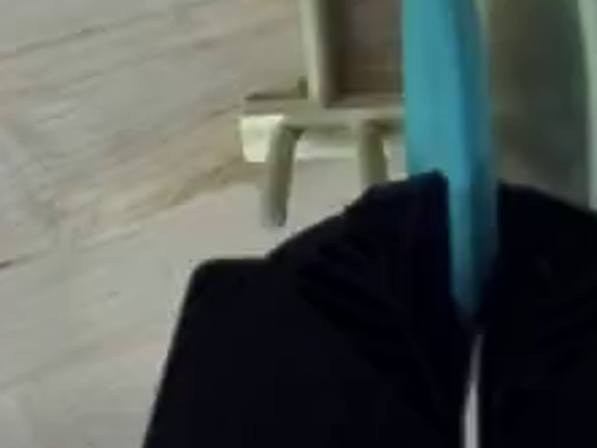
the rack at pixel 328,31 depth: 29.4 centimeters
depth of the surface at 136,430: 37.2 centimeters
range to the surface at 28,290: 34.8 centimeters
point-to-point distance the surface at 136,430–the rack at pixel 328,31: 16.5 centimeters
